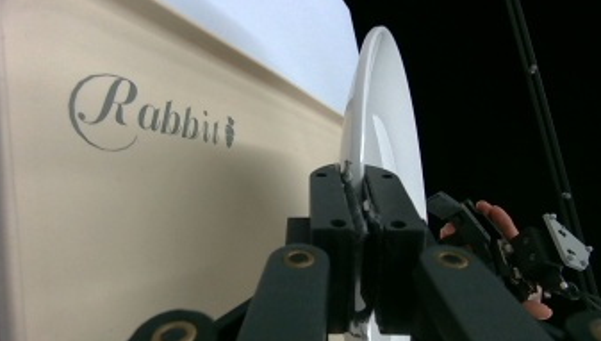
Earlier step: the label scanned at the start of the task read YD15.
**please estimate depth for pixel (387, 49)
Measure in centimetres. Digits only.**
21.4

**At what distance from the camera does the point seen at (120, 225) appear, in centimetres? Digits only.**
14.5

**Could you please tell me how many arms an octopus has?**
Eight arms

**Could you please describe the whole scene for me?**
A black gripper is holding a thin, round white object by its edge, next to a cream-coloured surface with lettering on it. On the right, a hand and some dark mechanical parts can be seen against a black background. A pale, bright area is visible at the top.

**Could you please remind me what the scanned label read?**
YD15

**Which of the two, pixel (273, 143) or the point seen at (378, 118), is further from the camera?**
pixel (273, 143)

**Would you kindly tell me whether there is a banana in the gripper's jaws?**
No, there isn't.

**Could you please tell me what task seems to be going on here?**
The gripper seems to be handling a white, plate-like object beside a cream-coloured surface.

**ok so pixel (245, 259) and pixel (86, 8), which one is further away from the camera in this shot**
pixel (245, 259)

